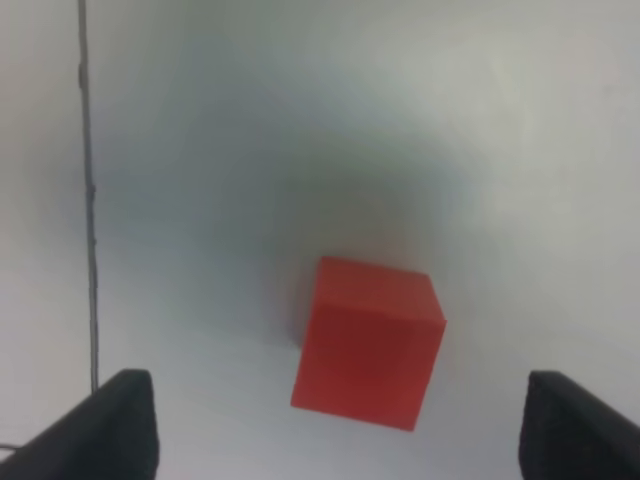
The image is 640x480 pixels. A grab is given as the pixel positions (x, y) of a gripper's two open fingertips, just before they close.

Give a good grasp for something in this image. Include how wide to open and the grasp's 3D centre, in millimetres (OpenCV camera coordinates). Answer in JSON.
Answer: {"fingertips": [[275, 304], [451, 339]], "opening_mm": 63, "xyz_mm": [16, 30, 214]}

